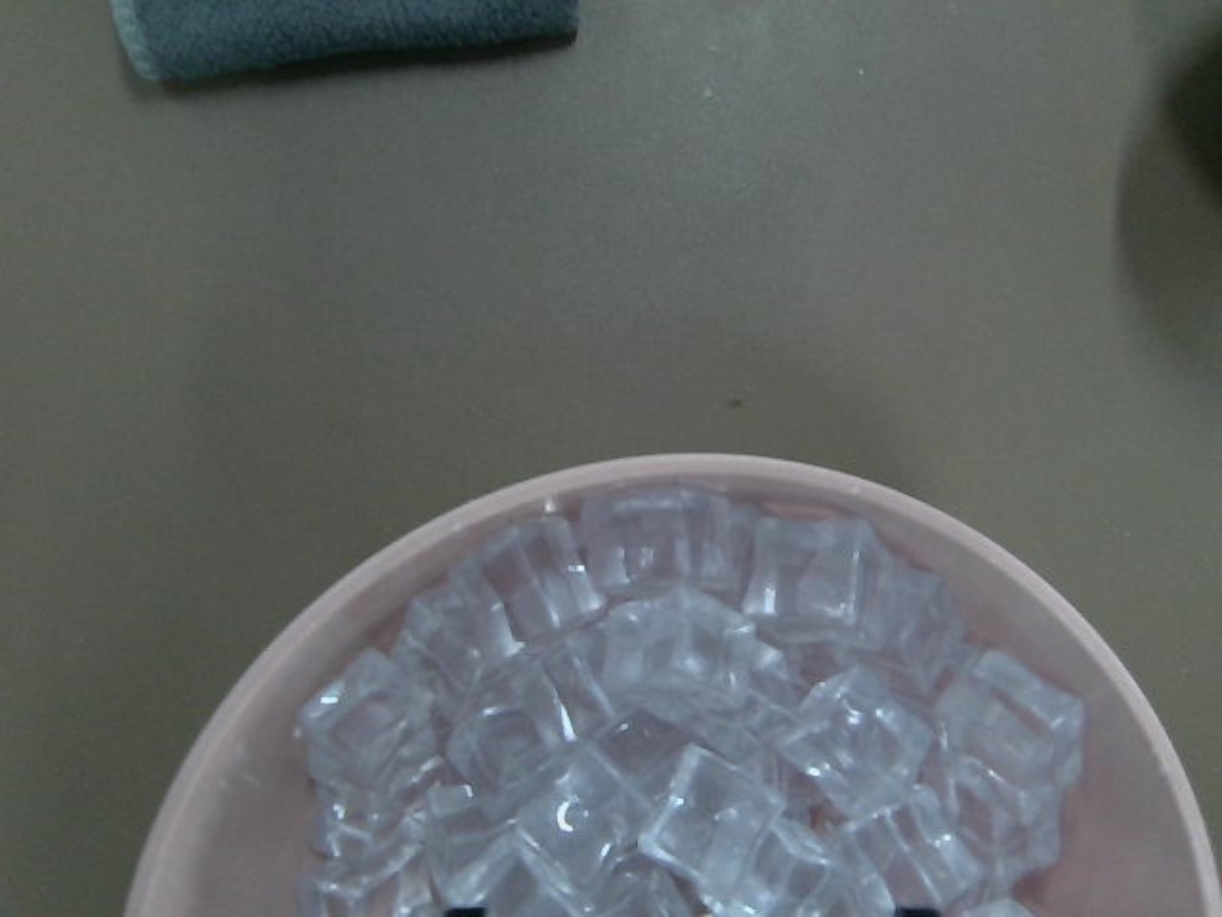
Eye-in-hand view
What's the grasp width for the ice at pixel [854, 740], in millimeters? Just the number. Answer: 26
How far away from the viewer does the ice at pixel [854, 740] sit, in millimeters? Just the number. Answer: 173
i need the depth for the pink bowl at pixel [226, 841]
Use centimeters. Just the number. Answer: 17.6
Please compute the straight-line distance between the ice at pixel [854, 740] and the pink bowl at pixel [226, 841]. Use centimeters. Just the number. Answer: 12.6
